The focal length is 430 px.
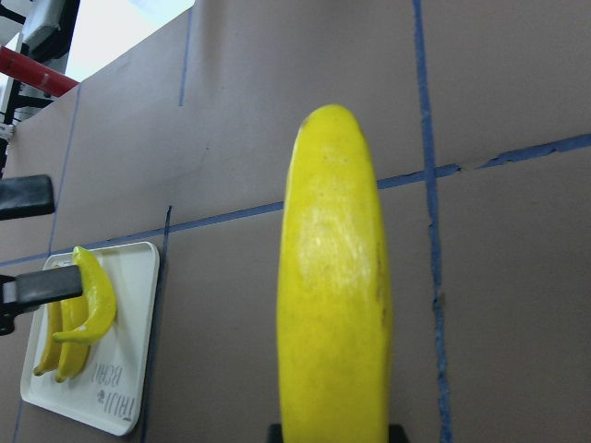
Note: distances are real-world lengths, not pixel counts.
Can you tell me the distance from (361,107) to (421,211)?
0.463 ft

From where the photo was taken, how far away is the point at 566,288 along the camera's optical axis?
0.307m

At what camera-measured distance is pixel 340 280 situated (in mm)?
121

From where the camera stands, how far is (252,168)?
1.793 ft

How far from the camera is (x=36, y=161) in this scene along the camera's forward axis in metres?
1.049

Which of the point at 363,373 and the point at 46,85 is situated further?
the point at 46,85

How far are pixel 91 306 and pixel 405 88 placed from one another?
533 mm

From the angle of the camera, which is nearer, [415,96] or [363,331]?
[363,331]

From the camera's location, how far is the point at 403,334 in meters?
0.373

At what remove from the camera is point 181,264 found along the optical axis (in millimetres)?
593

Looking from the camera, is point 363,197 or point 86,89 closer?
point 363,197

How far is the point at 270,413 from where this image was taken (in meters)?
0.441

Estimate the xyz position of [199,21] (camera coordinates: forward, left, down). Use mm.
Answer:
(717, 164, -334)

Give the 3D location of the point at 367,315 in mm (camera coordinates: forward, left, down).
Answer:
(119, -20, 27)

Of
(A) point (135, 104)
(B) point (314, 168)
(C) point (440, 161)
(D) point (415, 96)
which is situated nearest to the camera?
(B) point (314, 168)

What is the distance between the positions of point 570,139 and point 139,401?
0.576 metres

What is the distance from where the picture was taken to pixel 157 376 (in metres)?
0.569

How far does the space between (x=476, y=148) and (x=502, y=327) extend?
152 millimetres

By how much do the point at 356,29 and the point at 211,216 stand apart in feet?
0.965

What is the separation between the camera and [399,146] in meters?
0.420

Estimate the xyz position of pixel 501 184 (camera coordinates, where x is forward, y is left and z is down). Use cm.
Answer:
(35.1, -16.9, -3.0)

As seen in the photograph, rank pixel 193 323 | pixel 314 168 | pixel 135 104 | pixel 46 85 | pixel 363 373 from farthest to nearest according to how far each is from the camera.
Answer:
pixel 46 85 → pixel 135 104 → pixel 193 323 → pixel 314 168 → pixel 363 373

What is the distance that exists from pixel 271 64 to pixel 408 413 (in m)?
0.449
